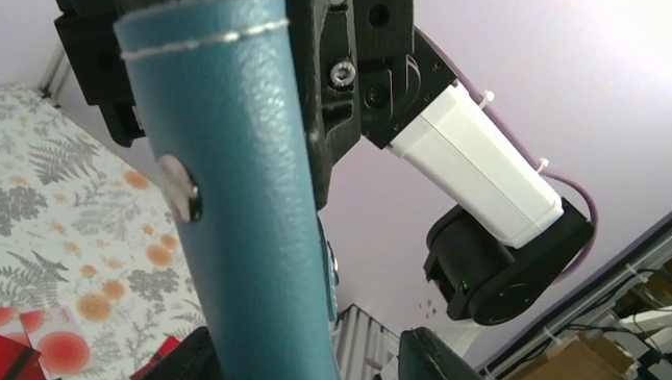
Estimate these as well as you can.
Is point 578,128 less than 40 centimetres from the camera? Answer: no
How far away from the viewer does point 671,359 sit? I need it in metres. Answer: 0.815 metres
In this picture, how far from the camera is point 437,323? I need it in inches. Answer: 17.5 inches
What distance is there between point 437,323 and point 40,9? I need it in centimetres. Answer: 74.7 centimetres
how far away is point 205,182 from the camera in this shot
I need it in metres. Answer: 0.041 metres
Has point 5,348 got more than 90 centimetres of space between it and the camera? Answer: no
